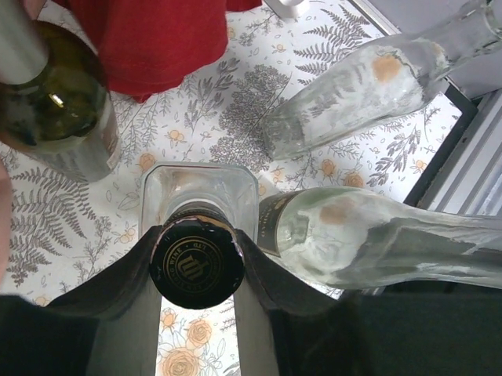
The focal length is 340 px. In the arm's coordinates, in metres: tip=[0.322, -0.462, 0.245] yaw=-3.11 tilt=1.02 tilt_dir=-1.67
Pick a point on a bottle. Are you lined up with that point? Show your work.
Bottle: at (35, 80)
Going straight down, the gripper lands at: (199, 234)
Gap right in the image ≈ -0.074 m
Gap up in the image ≈ 0.069 m
Image right, in the arm's axes = (cos(yaw), sin(yaw)) = (cos(-3.11), sin(-3.11)) = (-1.000, -0.032)
Image up, in the arm's axes = (-sin(yaw), cos(yaw)) = (0.032, -1.000)
Move = gap right × image right + gap up × image up = -0.074 × (-1.000, -0.032) + 0.069 × (0.032, -1.000) = (0.076, -0.067) m
Target = tip + move = (0.322, -0.462) + (0.076, -0.067) = (0.398, -0.529) m
Length of the move = √(0.076² + (-0.067)²) = 0.101 m
Lined up (within 0.02 m)? 0.101 ≥ 0.02, so no
